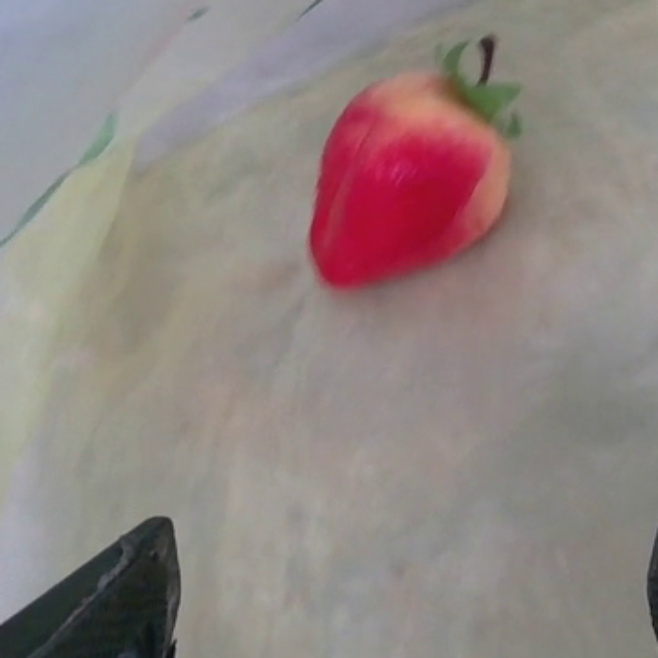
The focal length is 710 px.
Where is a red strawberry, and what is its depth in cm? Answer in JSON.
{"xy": [413, 178], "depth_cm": 20.5}
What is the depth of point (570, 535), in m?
0.176
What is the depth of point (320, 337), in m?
0.238
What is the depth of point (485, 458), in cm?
19.5
